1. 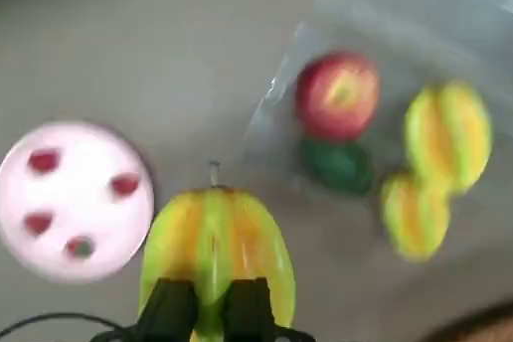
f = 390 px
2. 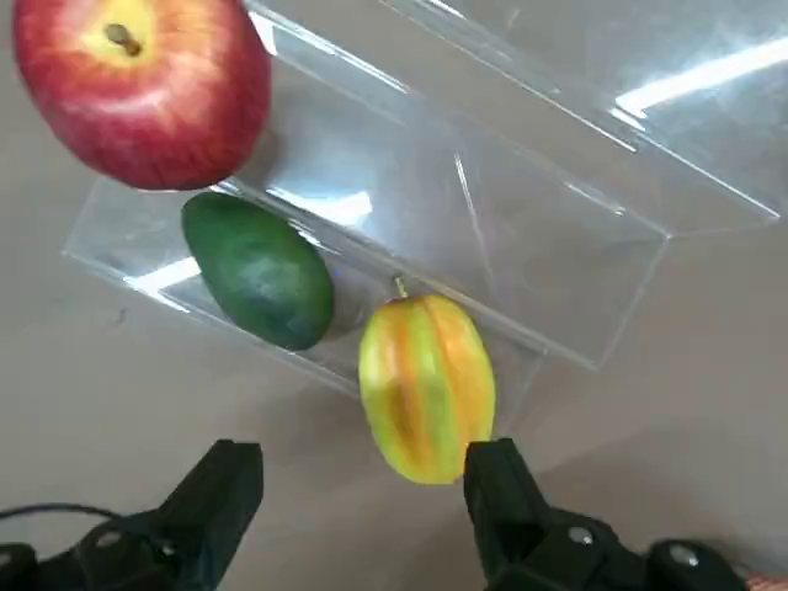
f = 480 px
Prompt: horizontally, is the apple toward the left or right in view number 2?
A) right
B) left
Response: B

